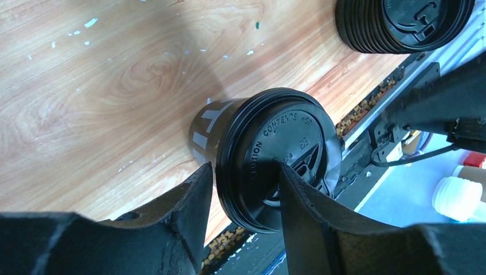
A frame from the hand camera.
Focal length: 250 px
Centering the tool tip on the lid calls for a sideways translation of 0.5 in right.
